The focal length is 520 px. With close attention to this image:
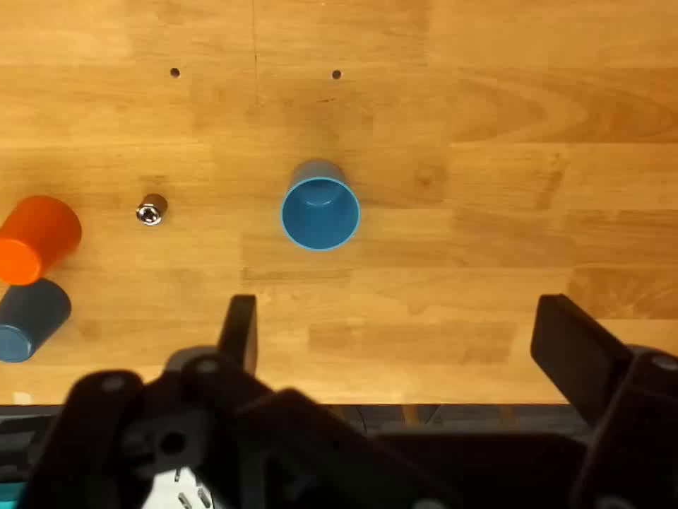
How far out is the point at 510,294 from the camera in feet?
2.12

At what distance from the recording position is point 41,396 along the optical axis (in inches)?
27.42

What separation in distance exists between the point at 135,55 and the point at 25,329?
31.4 centimetres

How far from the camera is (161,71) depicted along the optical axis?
0.50 metres

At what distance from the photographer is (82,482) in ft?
0.26

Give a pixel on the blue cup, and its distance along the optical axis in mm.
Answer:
(319, 215), 554 mm

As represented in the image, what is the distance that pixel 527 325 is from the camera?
0.67 meters

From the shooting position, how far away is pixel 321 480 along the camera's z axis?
0.253 feet

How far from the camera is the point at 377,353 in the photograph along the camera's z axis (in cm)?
68.3

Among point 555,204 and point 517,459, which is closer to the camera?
point 517,459

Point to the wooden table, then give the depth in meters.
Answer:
(510, 213), 0.591 meters

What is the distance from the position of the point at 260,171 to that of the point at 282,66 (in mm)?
111

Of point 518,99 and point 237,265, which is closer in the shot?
point 518,99

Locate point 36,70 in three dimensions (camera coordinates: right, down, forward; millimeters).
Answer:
(-298, -182, 494)

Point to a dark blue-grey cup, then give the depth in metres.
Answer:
(27, 319), 0.555 metres

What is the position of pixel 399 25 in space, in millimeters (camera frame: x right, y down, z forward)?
(56, -215, 492)

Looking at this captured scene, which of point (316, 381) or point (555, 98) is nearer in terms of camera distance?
point (555, 98)

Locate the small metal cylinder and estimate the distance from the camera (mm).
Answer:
(153, 209), 537 mm

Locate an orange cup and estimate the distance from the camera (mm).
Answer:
(38, 233), 510 mm

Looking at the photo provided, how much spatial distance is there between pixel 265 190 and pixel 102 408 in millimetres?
483

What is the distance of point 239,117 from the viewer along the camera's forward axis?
1.727 ft

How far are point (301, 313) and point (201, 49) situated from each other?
1.060 feet
